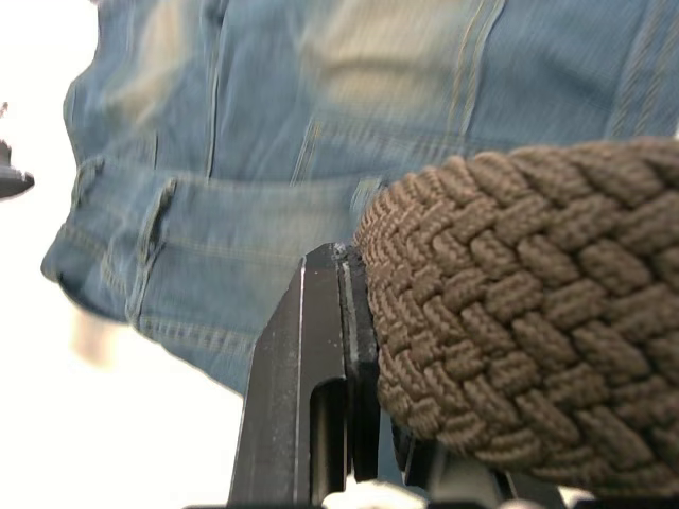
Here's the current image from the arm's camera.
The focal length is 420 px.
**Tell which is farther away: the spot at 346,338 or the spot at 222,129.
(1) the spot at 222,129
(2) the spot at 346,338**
(1) the spot at 222,129

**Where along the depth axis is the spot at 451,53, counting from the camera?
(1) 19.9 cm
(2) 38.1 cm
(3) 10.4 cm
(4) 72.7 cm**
(1) 19.9 cm

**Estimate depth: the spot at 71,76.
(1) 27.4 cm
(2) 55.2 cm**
(2) 55.2 cm

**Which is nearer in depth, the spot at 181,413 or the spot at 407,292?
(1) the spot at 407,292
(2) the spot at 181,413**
(1) the spot at 407,292

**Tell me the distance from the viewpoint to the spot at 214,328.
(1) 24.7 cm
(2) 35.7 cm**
(1) 24.7 cm

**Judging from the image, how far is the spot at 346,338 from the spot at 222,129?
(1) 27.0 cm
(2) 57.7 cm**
(1) 27.0 cm

